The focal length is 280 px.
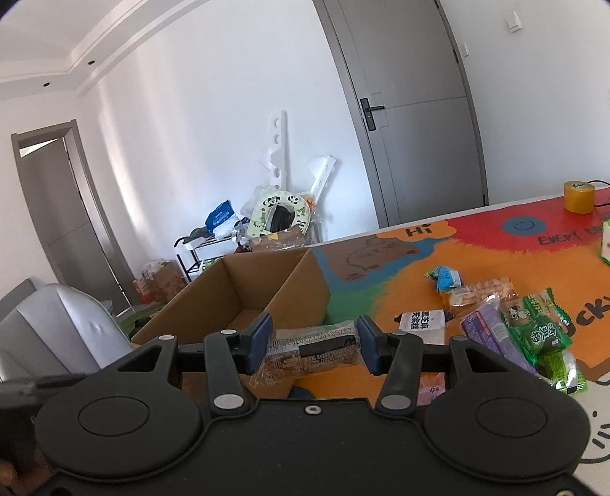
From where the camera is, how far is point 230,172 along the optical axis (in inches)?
80.71

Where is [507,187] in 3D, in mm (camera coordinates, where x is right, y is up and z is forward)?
(1199, 395, 1436)

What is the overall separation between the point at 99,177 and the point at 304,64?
2.146m

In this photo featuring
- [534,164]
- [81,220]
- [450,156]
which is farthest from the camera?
[81,220]

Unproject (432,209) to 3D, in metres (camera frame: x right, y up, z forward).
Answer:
(0.871, 0.310, 1.957)

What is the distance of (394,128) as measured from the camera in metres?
1.759

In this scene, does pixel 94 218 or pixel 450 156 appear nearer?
pixel 450 156

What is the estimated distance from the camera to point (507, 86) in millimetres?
1042

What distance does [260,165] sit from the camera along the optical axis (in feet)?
6.536

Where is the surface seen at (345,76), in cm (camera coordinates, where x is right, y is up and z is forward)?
(21.6, 117.6, 165.2)

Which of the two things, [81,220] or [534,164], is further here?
[81,220]

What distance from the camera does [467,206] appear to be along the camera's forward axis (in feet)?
6.226

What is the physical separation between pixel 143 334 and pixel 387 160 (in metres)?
1.876

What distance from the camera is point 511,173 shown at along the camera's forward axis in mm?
1336

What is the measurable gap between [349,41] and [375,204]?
3.908 ft

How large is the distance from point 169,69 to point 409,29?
184.4cm

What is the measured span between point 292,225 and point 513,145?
1.451 metres

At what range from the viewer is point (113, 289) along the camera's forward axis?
93.89 inches

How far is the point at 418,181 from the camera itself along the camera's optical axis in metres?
1.889

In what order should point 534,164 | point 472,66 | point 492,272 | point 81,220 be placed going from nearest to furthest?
point 492,272 → point 534,164 → point 472,66 → point 81,220

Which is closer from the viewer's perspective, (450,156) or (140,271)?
(450,156)

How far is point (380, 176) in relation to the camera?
191.4 centimetres

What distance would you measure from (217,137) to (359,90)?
109.0cm
